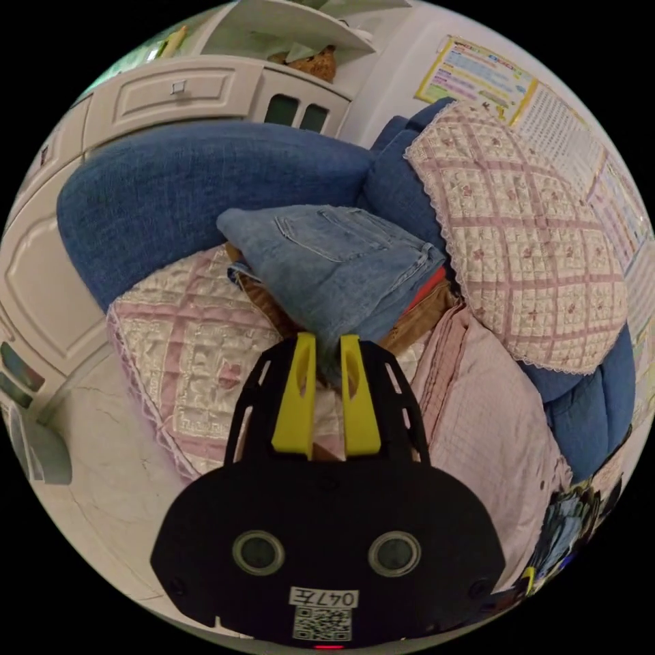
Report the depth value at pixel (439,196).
about 16 inches

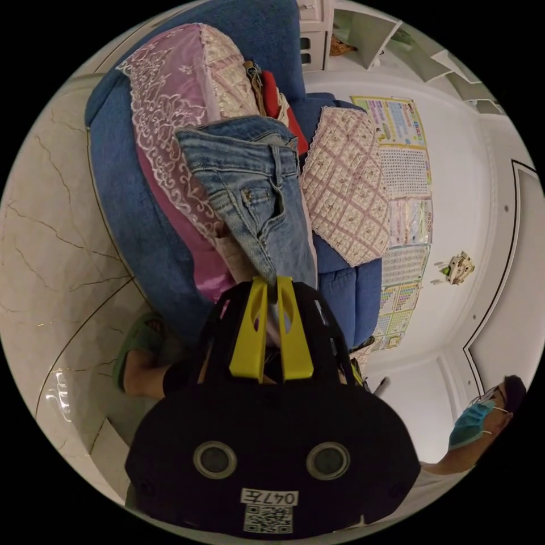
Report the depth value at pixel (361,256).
about 42 inches

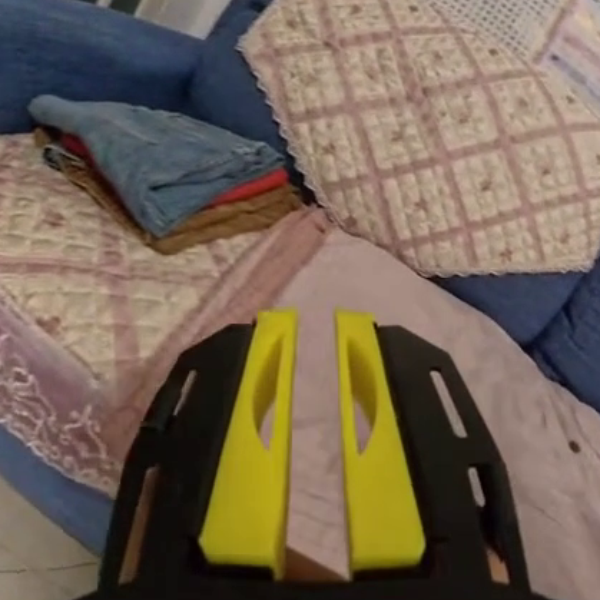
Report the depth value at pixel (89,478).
about 14 inches

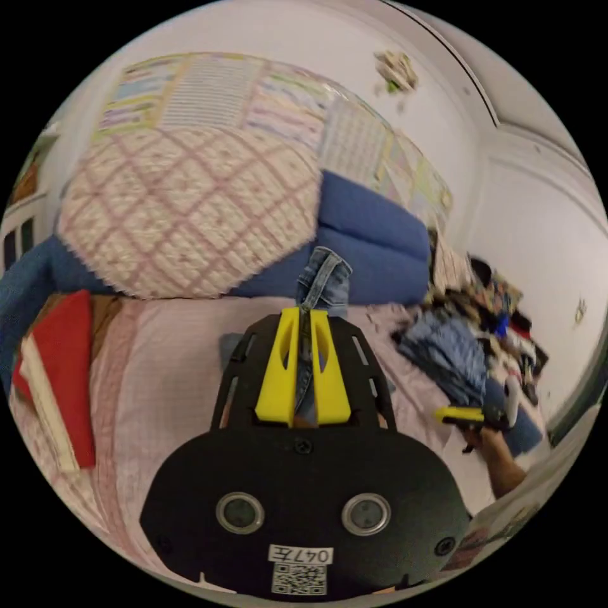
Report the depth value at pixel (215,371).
about 15 inches

